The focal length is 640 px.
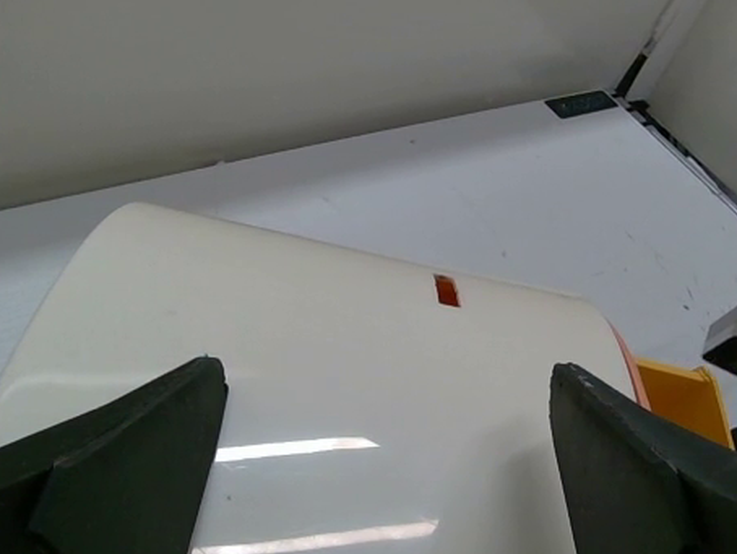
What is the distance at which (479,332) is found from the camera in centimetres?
19.0

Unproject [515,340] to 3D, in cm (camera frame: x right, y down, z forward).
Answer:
(4.4, 1.9, 19.0)

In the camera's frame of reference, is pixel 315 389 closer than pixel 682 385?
Yes

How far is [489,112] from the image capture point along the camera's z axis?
709 millimetres

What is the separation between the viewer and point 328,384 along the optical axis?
163mm

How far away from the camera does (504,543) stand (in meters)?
0.147

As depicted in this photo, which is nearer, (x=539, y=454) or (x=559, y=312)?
(x=539, y=454)

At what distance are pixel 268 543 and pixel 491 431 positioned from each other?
0.064 metres

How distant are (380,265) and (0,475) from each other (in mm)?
140

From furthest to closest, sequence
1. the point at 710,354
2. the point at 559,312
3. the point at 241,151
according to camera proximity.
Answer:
the point at 241,151 → the point at 710,354 → the point at 559,312

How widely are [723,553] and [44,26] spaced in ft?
1.546

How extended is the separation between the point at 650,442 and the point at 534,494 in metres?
0.073

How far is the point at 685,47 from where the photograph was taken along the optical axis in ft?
2.677

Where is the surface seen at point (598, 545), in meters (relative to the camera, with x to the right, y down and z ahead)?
(0.040, 0.047, 0.108)

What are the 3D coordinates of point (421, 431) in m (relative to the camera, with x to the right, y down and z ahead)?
(0.014, 0.039, 0.160)

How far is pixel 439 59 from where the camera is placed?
2.074 ft

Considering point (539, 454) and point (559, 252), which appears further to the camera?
point (559, 252)

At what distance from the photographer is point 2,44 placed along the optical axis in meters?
0.416

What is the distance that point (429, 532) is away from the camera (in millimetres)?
144

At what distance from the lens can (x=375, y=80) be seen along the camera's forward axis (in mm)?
609

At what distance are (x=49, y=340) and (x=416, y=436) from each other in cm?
9.1

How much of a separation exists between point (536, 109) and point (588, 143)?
7.2 cm

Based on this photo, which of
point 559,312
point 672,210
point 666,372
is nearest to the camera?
point 559,312
